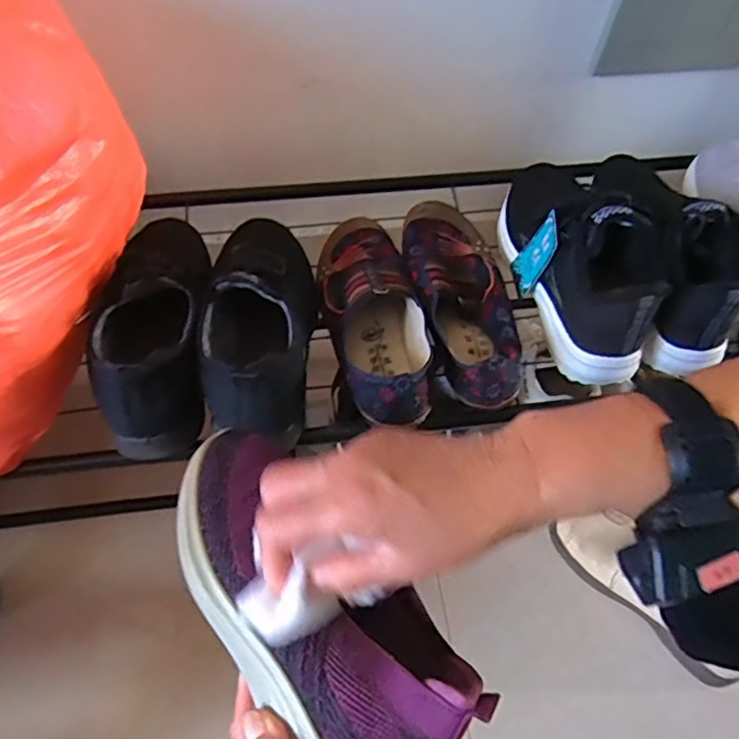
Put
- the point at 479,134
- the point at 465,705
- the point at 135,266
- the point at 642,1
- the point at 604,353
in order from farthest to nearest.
the point at 479,134 > the point at 642,1 > the point at 604,353 > the point at 135,266 > the point at 465,705

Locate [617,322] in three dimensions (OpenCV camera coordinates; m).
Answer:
(0.207, -0.040, 0.517)

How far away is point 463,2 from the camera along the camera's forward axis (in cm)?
67.9

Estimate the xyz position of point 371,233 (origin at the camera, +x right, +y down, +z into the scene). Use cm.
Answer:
(0.2, -13.4, 61.0)

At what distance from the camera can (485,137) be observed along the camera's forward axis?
2.639ft

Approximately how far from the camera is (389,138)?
77.0 centimetres

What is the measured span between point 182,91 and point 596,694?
2.686 feet

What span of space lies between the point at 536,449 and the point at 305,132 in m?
0.571

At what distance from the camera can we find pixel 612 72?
742mm

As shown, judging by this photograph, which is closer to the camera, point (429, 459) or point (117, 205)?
point (429, 459)

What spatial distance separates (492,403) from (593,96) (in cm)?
48.7

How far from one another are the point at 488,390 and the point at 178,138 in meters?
0.489

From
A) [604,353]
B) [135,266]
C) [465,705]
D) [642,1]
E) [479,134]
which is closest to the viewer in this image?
[465,705]

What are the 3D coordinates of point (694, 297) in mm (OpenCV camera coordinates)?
(275, -61, 522)

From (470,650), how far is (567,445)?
0.488 meters

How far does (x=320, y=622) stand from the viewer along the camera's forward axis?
31.3 centimetres

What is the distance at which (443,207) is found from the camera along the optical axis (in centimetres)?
63.6

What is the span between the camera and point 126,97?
0.693 m

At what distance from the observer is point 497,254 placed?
2.169 feet

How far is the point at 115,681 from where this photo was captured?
67.8 centimetres

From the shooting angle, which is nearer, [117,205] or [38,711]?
[117,205]

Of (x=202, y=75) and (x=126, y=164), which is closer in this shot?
(x=126, y=164)

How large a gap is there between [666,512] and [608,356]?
0.266 meters
